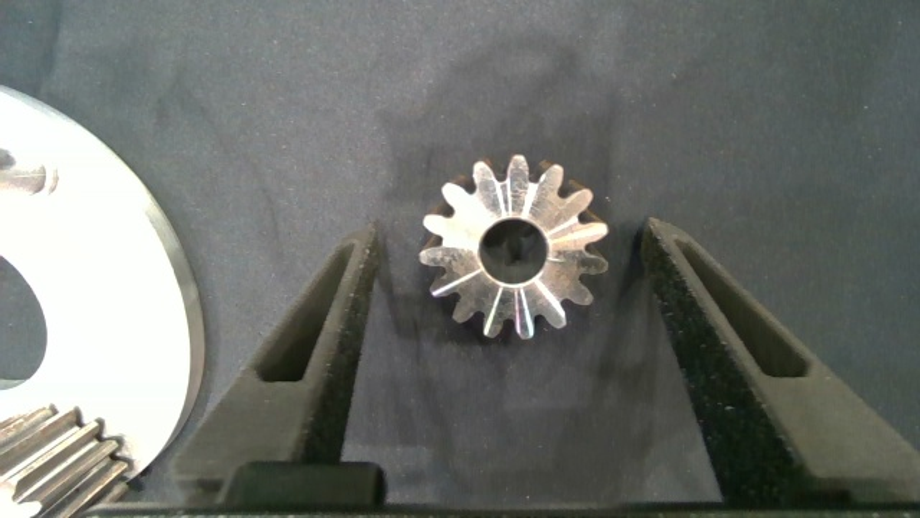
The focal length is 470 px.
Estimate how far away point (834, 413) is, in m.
0.070
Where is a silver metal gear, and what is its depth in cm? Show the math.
Position in the image: (512, 217)
Opposite edges: (513, 157), (513, 321)
Size in pixels = 321 - 157 = 164 px
True size: about 4.0 cm
Depth = focal length * true size / size in pixels = 470 * 4.0 / 164 = 11.5 cm
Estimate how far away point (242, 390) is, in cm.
7.4
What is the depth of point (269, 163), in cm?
12.8
